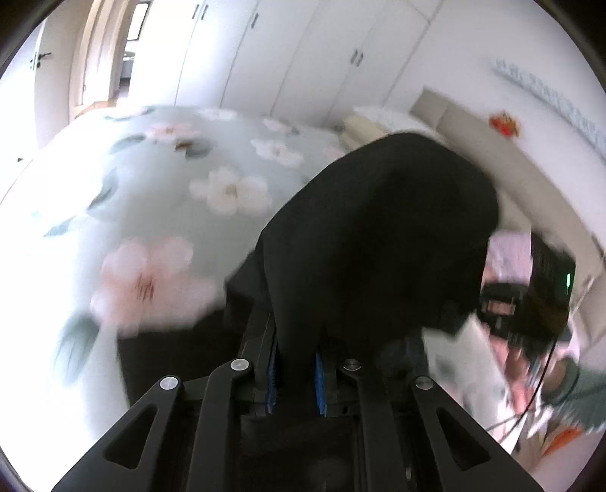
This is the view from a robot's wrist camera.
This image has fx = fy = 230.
Input: At what distance from the camera does the surface at <173, 84> appear in centimetres?
Output: ~115.2 centimetres.
Input: i need the depth for the surface at <237, 75>
I need it in centimetres.
Output: ~128.0 centimetres.
Input: Is it the surface at <361, 68> or the surface at <283, 196> that's farther from the camera?
Output: The surface at <361, 68>.
Input: Camera distance of the surface at <419, 129> in centimetres?
Output: ~91.7 centimetres.
Input: Report the depth value at the surface at <191, 83>. I need it in centimetres.
Output: ~120.8 centimetres.
Input: How far away does the surface at <165, 81> sit from the point where this was shot in centimetres?
Output: ~111.0 centimetres.
Input: Give an estimate of the distance between the surface at <419, 129> and the surface at <191, 83>. I need it in centimetres.
Output: ~153.2 centimetres.
